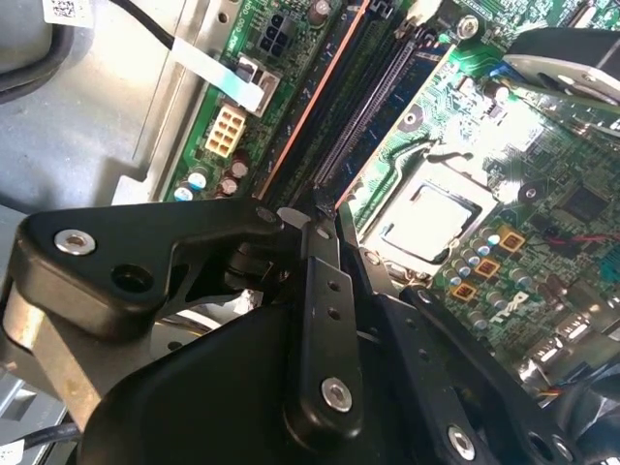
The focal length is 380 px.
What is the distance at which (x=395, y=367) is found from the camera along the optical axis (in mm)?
80

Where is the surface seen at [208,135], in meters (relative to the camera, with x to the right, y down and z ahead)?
(-0.043, -0.041, 0.164)

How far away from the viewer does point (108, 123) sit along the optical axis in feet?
0.58

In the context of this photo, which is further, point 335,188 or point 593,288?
point 593,288

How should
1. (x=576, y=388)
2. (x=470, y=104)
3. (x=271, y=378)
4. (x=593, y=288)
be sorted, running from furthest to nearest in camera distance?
(x=593, y=288) → (x=576, y=388) → (x=470, y=104) → (x=271, y=378)

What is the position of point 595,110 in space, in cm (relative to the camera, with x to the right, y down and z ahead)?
(8.2, -3.4, 10.8)

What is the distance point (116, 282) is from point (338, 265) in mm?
59

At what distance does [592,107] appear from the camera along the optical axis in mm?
105

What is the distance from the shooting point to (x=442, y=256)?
0.649 feet

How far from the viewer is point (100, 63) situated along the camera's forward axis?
164mm

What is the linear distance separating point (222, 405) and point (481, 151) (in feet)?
0.53

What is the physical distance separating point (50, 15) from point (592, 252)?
267mm

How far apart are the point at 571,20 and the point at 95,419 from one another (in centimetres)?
19.7

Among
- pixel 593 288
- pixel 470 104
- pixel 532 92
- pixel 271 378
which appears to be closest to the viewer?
pixel 271 378

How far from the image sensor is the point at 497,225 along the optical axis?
19.3 cm

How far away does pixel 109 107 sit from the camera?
173 millimetres

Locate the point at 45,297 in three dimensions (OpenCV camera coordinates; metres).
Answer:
(-0.046, 0.012, 0.067)

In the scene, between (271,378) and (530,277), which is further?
(530,277)

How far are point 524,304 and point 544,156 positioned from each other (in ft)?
0.31

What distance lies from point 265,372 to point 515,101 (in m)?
0.16

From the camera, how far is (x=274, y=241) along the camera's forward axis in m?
0.11

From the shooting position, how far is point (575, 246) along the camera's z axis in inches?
8.11

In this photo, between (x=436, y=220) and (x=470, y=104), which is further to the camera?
(x=436, y=220)
